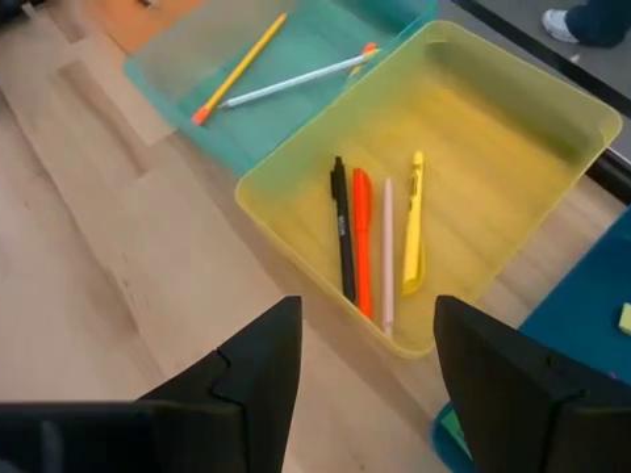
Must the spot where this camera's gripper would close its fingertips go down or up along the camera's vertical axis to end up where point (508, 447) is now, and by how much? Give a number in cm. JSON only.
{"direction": "down", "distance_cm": 1.7}

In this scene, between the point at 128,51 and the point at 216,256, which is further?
the point at 128,51

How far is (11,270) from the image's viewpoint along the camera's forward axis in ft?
1.307

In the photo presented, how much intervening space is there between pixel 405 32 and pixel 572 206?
0.722ft

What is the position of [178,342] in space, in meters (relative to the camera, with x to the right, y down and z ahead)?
(-0.110, 0.085, 0.349)

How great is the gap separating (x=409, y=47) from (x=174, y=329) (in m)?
0.326

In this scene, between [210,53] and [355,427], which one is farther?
[210,53]

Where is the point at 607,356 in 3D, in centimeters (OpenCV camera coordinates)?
(21.8, 9.0, 30.4)

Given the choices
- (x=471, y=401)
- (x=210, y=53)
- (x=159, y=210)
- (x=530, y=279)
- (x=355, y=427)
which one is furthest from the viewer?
(x=210, y=53)

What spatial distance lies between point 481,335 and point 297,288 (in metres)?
0.283

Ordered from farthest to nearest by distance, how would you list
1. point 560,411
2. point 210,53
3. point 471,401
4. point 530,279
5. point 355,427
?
point 210,53 → point 530,279 → point 355,427 → point 471,401 → point 560,411

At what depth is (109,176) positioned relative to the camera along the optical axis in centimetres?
43.5

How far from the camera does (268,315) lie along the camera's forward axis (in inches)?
3.55

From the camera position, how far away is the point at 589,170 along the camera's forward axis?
14.66 inches

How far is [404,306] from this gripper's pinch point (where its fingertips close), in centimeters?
24.2

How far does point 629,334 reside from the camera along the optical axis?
0.309 m

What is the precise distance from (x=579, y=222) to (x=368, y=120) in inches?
8.40

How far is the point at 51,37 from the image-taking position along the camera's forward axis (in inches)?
21.54

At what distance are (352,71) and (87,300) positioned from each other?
13.47 inches

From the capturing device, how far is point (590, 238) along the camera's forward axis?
0.349 meters

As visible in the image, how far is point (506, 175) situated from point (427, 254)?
0.110 m

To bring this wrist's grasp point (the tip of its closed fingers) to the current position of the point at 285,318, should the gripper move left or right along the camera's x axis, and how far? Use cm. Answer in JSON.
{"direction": "left", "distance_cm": 2.2}

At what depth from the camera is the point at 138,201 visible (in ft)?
1.366

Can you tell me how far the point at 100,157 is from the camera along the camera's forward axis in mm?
448

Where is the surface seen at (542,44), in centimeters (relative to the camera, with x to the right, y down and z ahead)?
(87.9, -74.6, 159.9)

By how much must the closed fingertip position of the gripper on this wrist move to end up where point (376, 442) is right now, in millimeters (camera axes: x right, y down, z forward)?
(28, 128, 192)

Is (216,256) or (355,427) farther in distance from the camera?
(216,256)
